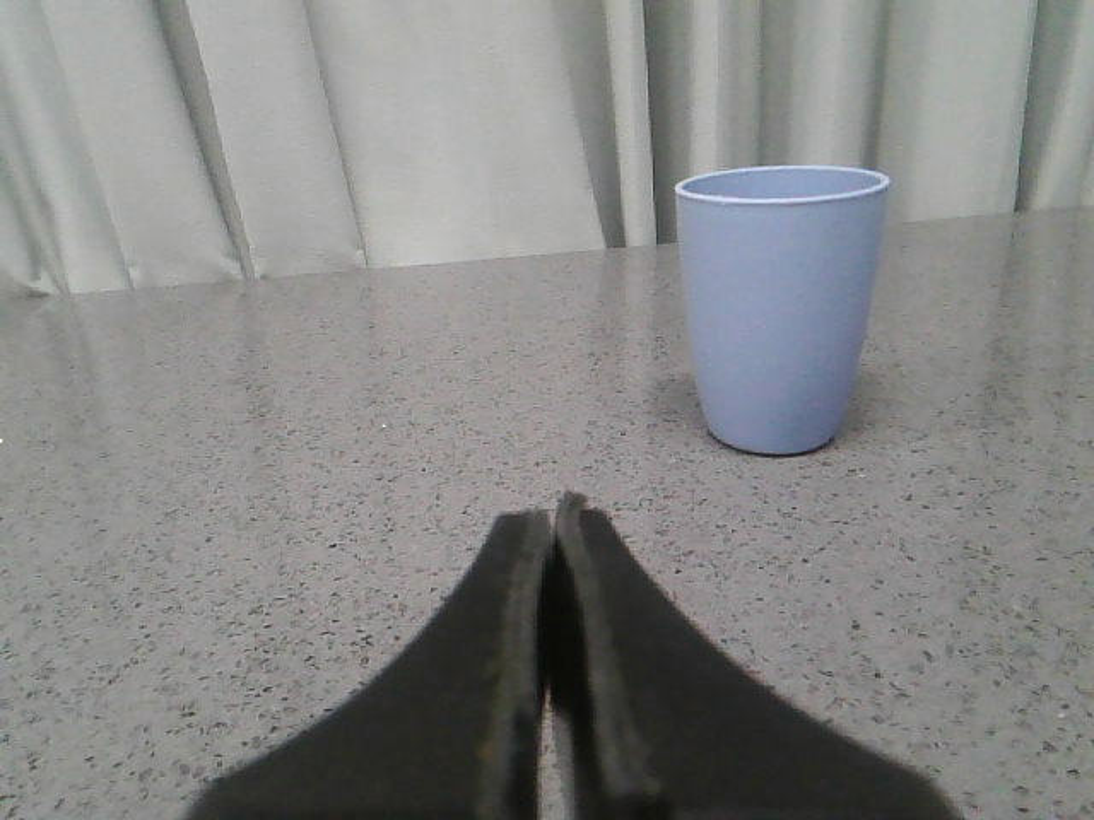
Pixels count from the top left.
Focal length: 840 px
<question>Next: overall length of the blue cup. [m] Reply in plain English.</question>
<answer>From one end to the other, the blue cup is roughly 0.122 m.</answer>
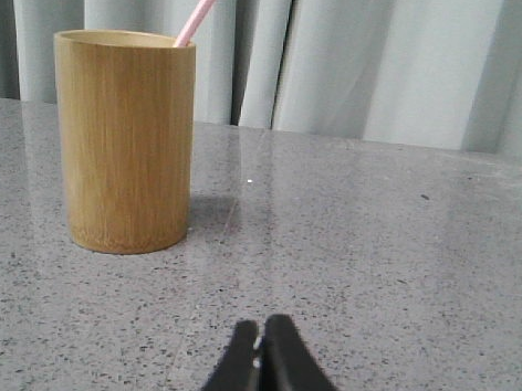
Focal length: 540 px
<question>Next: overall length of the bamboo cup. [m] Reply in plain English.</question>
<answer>From one end to the other, the bamboo cup is roughly 0.147 m.</answer>
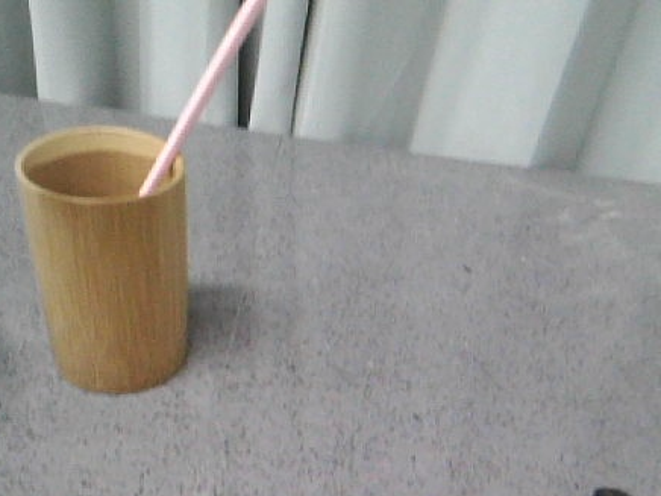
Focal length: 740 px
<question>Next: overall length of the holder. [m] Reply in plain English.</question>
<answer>From one end to the other, the holder is roughly 0.147 m.</answer>
